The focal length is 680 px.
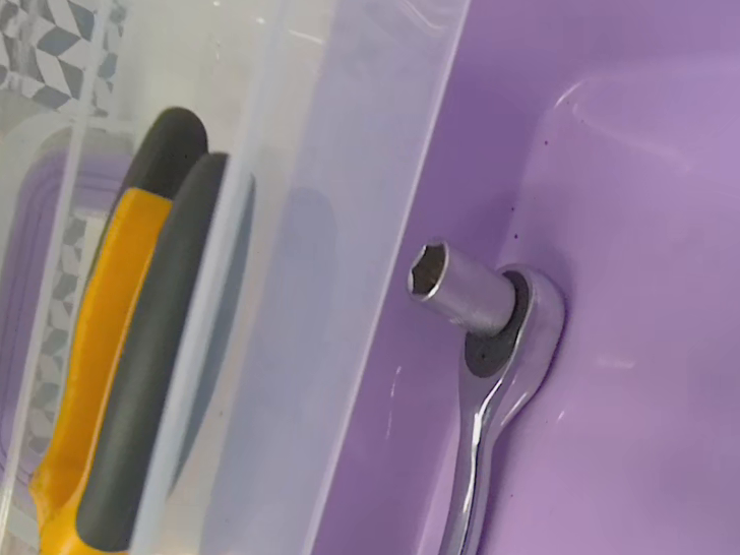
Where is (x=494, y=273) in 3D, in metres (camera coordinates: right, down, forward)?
(0.035, 0.000, 0.190)

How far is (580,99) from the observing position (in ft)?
0.663

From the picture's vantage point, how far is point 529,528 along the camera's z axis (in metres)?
0.175

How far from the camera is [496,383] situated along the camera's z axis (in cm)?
18.6

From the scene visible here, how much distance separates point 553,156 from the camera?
0.205 metres

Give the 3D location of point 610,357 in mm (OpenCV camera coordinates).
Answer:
(62, 20, 171)

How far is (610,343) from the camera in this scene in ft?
0.564

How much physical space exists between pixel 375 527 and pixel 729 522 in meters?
0.105

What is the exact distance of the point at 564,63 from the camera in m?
0.199

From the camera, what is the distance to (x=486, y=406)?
0.617 feet

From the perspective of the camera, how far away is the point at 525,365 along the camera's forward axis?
18.4 cm

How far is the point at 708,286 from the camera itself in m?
0.156

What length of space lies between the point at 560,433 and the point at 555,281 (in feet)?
0.133

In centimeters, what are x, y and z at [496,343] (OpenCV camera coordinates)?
(3.6, 1.8, 19.0)
